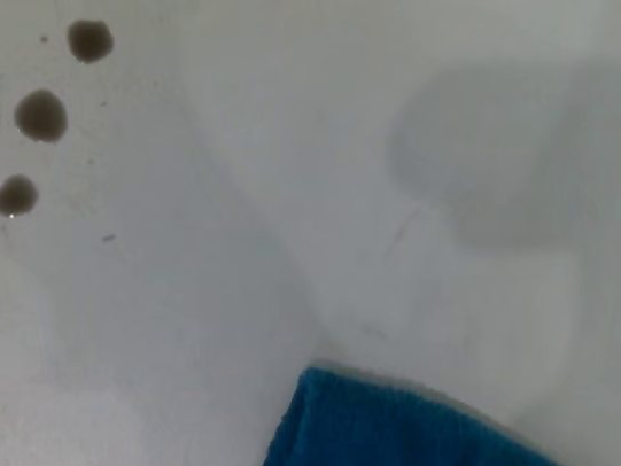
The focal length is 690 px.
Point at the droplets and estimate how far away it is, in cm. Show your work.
Pixel: (39, 116)
Edges: (24, 99), (61, 136)
Size in the image = √((61 - 24)² + (136 - 99)²) = 52 px
True size ≈ 1.5 cm
Depth = focal length × true size / size in the image = 690 × 1.5 / 52 = 19.9 cm
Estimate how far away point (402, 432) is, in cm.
19.2
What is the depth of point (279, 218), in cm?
19.9
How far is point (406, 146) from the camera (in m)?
0.203
